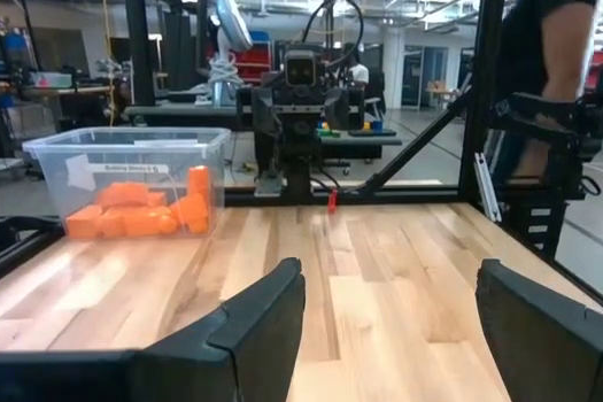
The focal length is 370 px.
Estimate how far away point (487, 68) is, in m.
0.700
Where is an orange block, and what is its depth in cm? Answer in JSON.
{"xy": [83, 223], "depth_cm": 56.1}
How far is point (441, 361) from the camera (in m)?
0.349
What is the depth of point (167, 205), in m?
0.577
